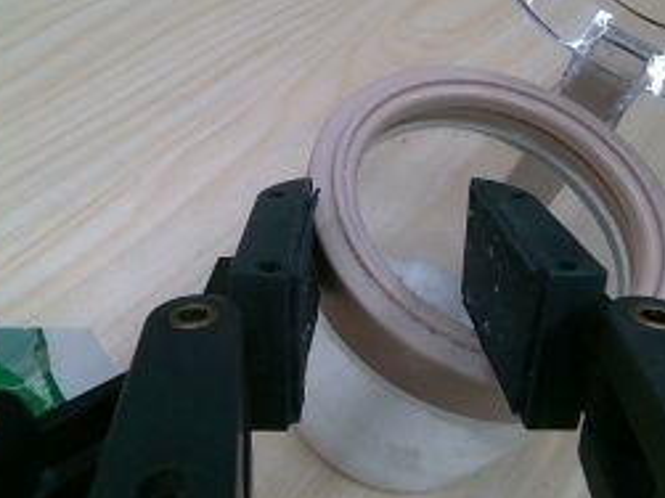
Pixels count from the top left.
Pixel (192, 176) or pixel (464, 401), which one's closer? Reply in plain English. -> The closer one is pixel (464, 401).
Pixel (22, 303) or pixel (560, 247), which one's closer? Reply in plain English. -> The closer one is pixel (560, 247).
Pixel (592, 56) or pixel (602, 316), which one's closer? Reply in plain English. -> The closer one is pixel (602, 316).
Find the real distance, not the image one, between pixel (160, 266) and pixel (192, 176). Reply in plain English. -> 4 centimeters
Camera distance of pixel (160, 266)? Reply in plain English. -> Looks like 20 centimeters.
I'm wondering how far pixel (22, 303) is from pixel (560, 247). Reply in plain English. -> Roughly 17 centimeters.
